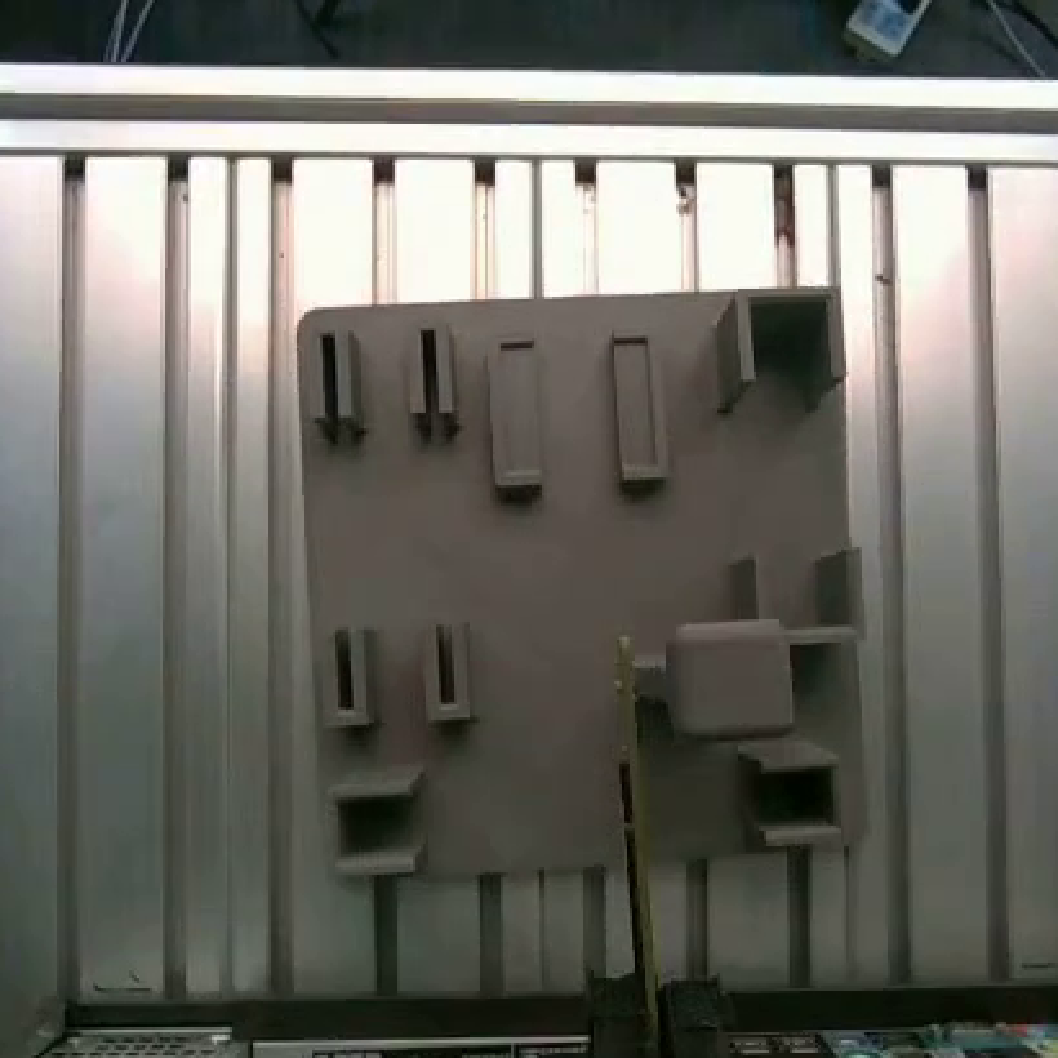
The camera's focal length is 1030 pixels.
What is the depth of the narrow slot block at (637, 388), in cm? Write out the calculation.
True size ≈ 5.8 cm
Edge pixels: (634, 335), (645, 487)
Size in pixels = √((645 − 634)² + (487 − 335)²) = 152 px
Distance from the camera = focal length × true size / size in pixels = 1030 × 5.8 / 152 = 39.3 cm
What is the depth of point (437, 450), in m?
0.39
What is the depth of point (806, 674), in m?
0.39
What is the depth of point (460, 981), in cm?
38.8
